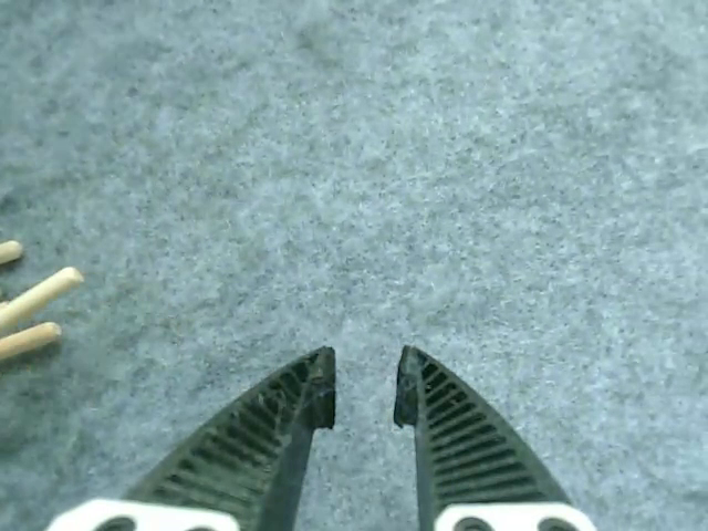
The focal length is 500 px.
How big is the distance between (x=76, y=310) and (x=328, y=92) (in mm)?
104

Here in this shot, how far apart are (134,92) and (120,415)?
10.3 cm

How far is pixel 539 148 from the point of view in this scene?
0.164m

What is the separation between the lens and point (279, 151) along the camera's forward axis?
0.531ft

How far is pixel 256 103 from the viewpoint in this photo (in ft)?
0.546

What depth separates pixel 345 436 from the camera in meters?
0.141

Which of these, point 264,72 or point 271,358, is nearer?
point 271,358

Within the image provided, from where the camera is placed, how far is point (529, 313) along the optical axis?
151 millimetres

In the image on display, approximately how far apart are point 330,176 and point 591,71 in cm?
9.7

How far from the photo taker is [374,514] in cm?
13.6

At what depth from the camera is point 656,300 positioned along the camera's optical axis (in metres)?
0.153

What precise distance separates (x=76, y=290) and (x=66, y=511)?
61 mm

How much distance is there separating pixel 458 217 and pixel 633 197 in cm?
5.7

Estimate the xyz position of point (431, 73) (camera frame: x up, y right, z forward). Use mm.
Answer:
(66, 22, 171)

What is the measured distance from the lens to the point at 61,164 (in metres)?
0.159

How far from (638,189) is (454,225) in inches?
2.43

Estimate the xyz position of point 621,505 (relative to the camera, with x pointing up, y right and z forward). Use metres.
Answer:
(-0.066, 0.070, 0.138)

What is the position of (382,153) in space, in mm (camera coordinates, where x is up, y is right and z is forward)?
(37, 5, 162)

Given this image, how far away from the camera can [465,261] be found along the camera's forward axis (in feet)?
0.507

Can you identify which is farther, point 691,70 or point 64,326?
point 691,70

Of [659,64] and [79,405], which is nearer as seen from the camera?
[79,405]
